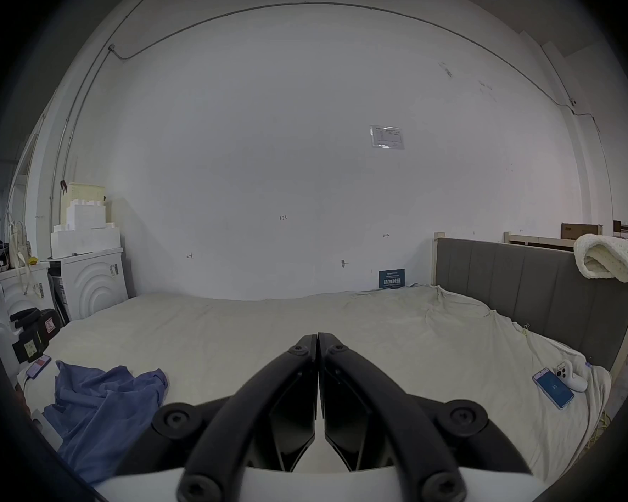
In this image, the depth of point (x=406, y=146) is roughly 111.6 cm.
Measured point to point, point (x=283, y=87) and point (x=314, y=71) are 26.0 cm apart.
Taking depth into account, point (x=255, y=335) and point (x=411, y=270) are 101.0 cm apart.
Out of point (x=255, y=335) and point (x=391, y=102), the one further from the camera is point (x=391, y=102).
From the lens, point (x=304, y=214) is about 115.7 cm away.
Point (x=283, y=87) appears at a camera distance of 105.4 cm.
The distance between the lens and point (x=411, y=270) is 120.3 cm.
